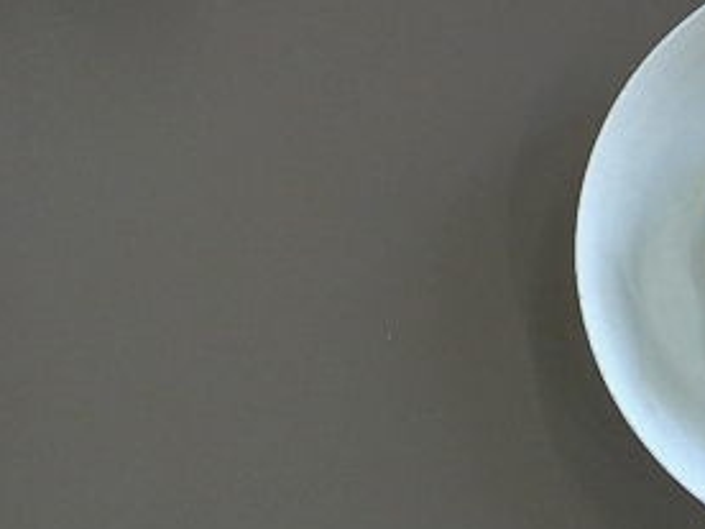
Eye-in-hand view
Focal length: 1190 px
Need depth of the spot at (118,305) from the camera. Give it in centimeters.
~45.6 cm.

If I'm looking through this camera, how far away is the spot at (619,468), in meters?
~0.414 m.

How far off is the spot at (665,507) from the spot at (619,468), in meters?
~0.020 m.

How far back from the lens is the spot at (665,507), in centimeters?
~41.0 cm.

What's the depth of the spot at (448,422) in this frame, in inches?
~16.8 in.

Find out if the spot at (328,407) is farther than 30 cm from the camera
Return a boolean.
True

